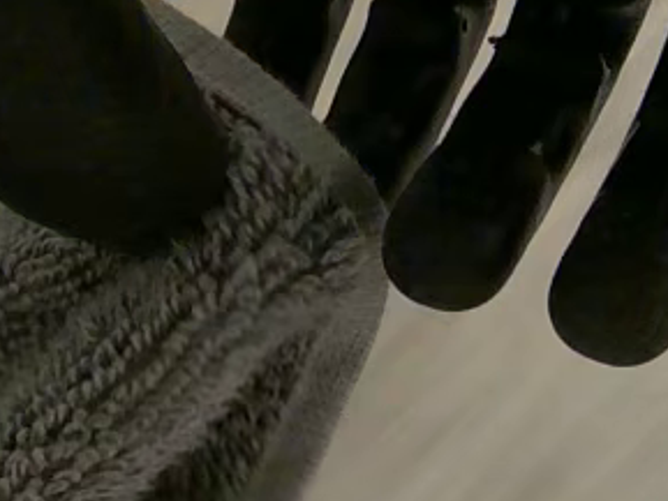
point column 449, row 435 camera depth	0.56 m
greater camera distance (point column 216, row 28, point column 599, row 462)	point column 216, row 28
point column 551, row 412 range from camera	0.55 m
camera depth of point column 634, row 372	0.55 m
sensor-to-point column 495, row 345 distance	0.58 m
